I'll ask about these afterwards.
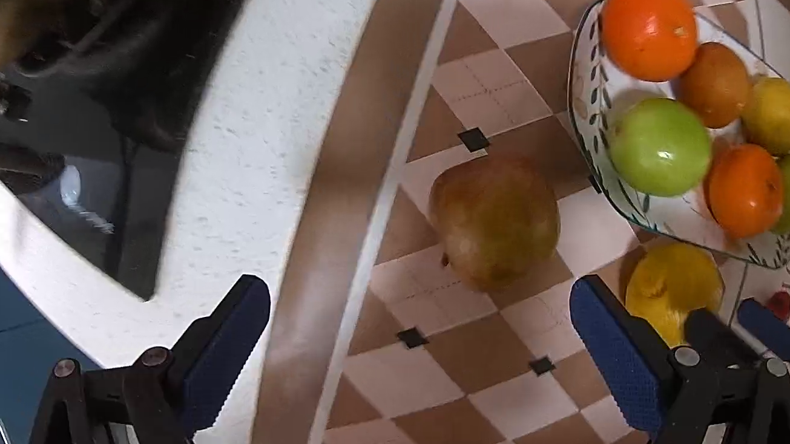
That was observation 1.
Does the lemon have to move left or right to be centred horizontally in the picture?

left

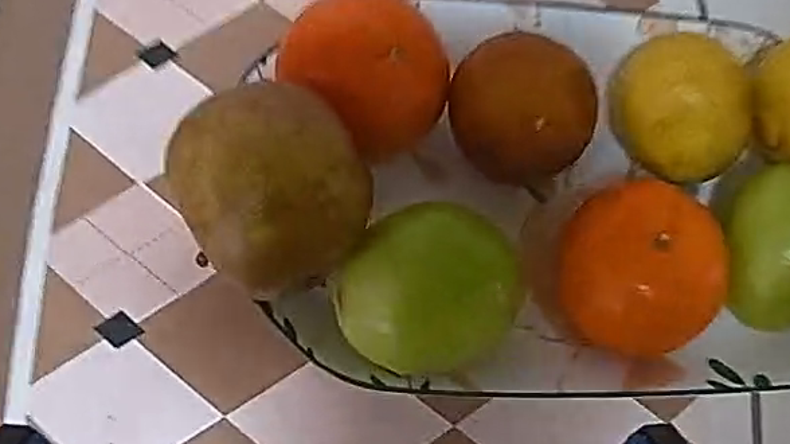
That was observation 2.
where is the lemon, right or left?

right

